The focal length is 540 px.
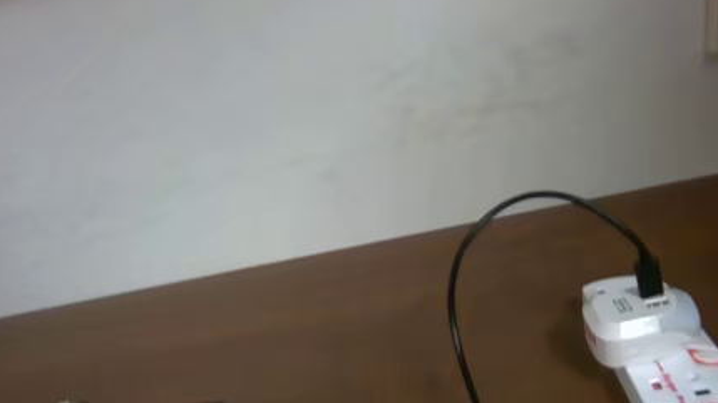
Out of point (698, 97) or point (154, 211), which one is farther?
point (154, 211)

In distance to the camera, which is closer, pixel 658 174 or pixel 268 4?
pixel 268 4

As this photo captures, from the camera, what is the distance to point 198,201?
66.0 cm

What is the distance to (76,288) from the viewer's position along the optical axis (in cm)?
72.0

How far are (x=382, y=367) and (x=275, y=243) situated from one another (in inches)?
10.63

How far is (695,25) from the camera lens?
55.3 cm

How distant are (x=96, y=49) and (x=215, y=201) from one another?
8.13 inches

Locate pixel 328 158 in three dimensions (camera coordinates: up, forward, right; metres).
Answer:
(0.049, 0.629, -0.034)

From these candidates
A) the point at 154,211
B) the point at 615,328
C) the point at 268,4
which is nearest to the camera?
the point at 615,328

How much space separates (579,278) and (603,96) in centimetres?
21.1

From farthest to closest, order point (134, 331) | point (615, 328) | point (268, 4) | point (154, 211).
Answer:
point (154, 211) > point (134, 331) > point (268, 4) > point (615, 328)

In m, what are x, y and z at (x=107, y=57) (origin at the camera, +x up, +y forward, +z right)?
(0.154, 0.595, -0.270)

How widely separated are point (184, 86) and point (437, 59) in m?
0.275

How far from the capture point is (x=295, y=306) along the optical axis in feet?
1.895

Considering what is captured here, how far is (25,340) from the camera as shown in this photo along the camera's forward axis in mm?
660

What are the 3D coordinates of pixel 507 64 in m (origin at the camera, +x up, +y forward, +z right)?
(0.144, 0.579, 0.157)

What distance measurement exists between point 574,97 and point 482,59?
0.110 metres

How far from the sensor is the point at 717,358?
0.343 meters

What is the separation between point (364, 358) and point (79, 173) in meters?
0.420

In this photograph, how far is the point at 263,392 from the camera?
1.520 ft

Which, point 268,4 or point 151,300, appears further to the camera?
point 151,300

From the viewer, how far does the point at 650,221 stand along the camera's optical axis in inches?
22.00

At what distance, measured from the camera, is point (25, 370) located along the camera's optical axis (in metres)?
0.597
